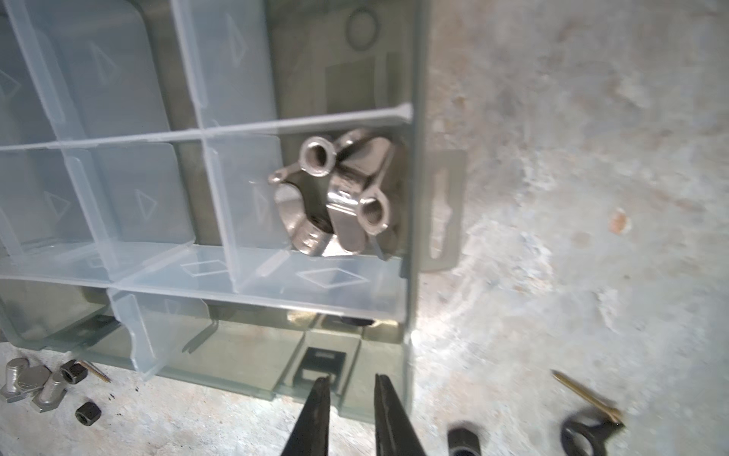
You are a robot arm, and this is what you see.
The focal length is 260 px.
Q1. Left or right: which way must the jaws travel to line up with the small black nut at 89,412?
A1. The small black nut at 89,412? left.

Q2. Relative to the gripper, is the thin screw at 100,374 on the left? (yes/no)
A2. yes

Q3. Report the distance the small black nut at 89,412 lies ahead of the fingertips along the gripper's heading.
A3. That'd be 0.122 m.

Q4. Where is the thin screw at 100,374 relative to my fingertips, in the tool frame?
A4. It's 0.266 m left, 0.148 m down and 0.127 m forward in the gripper's frame.

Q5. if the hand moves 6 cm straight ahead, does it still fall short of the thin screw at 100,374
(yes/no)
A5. yes

